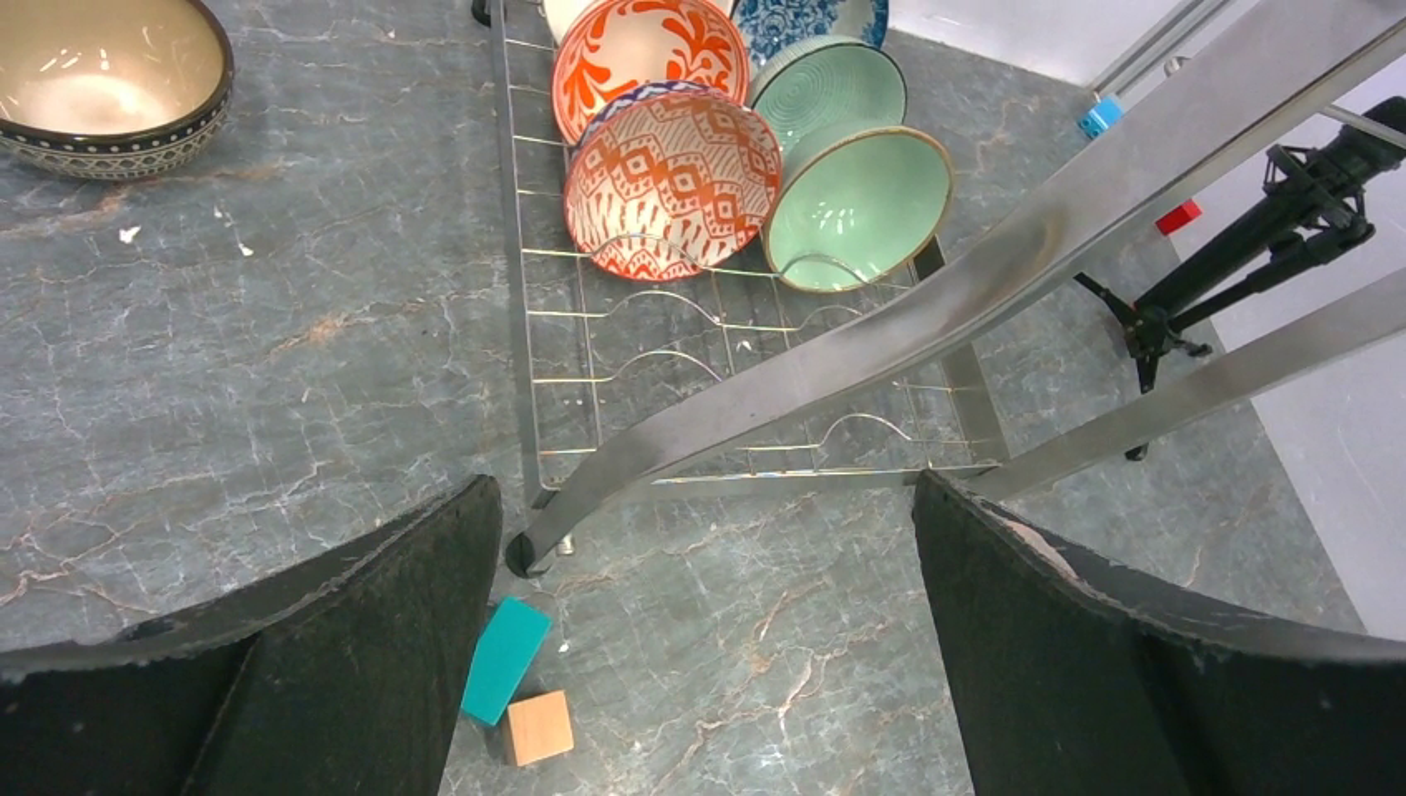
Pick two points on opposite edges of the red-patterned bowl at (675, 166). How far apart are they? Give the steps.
Physical span ≈ 10.6 cm
Edges: (673, 92), (673, 279)
Span in the image = 279 - 92 = 187 px
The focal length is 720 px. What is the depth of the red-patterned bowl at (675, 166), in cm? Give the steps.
Depth = focal length * physical span / span in the image = 720 * 10.6 / 187 = 40.8 cm
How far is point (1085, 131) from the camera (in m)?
0.810
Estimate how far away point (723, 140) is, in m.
0.381
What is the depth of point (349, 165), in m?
0.405
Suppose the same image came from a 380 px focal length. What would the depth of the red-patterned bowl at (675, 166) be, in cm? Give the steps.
Depth = focal length * physical span / span in the image = 380 * 10.6 / 187 = 21.5 cm
